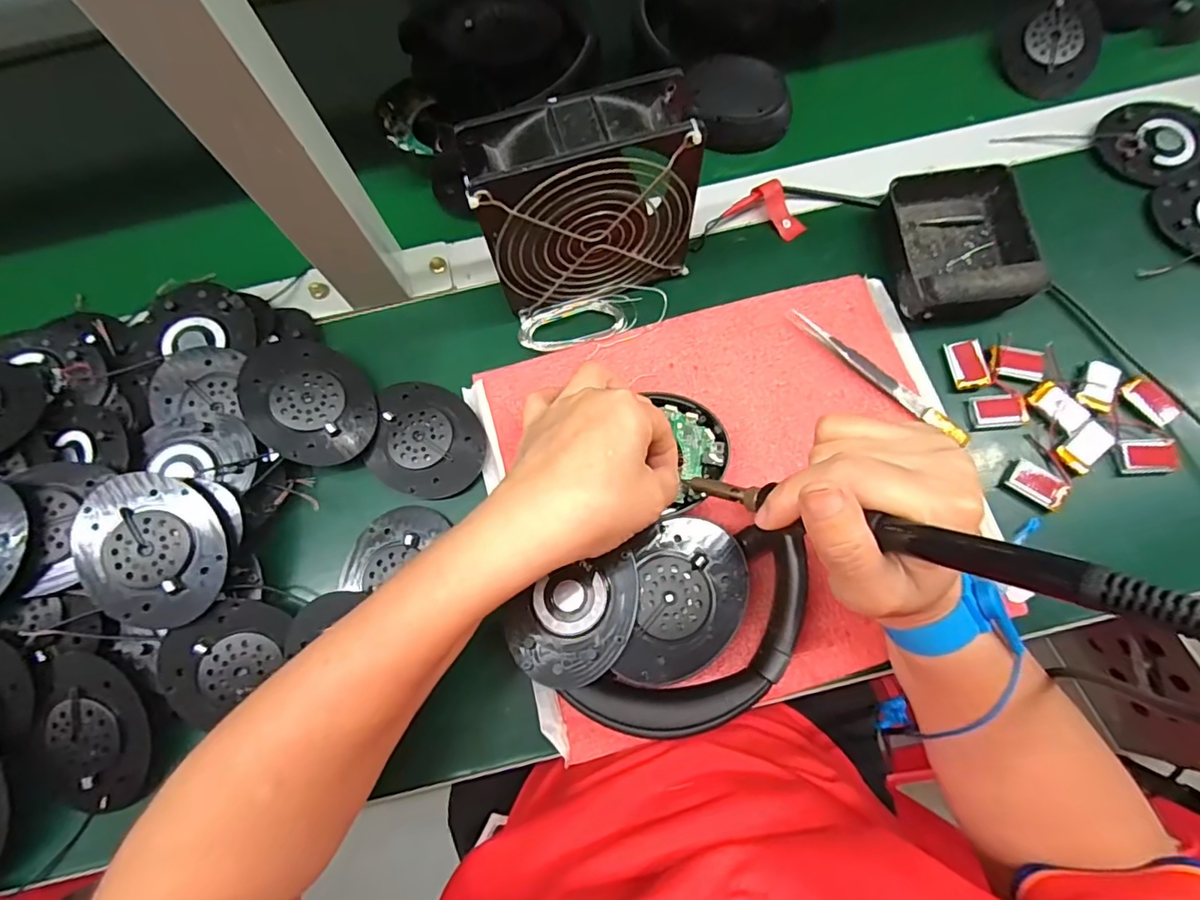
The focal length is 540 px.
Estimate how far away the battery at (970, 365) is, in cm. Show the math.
Edges: (960, 341), (976, 390)
Actual size ≈ 3.2 cm
Size in the image = √((976 − 960)² + (390 − 341)²) = 52 px
Distance from the camera = focal length × actual size ÷ size in the image = 540 × 3.2 ÷ 52 = 33.2 cm
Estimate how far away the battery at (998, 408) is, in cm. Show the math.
Edges: (969, 416), (1026, 408)
Actual size ≈ 3.6 cm
Size in the image = √((1026 − 969)² + (416 − 408)²) = 58 px
Distance from the camera = focal length × actual size ÷ size in the image = 540 × 3.6 ÷ 58 = 33.5 cm
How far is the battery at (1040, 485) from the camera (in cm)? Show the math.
Edges: (1011, 467), (1066, 499)
Actual size ≈ 3.8 cm
Size in the image = √((1066 − 1011)² + (499 − 467)²) = 64 px
Distance from the camera = focal length × actual size ÷ size in the image = 540 × 3.8 ÷ 64 = 32.1 cm
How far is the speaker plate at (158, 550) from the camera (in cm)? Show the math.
Edges: (70, 550), (229, 550)
Actual size ≈ 8.6 cm
Size in the image = 229 − 70 = 159 px
Distance from the camera = focal length × actual size ÷ size in the image = 540 × 8.6 ÷ 159 = 29.2 cm
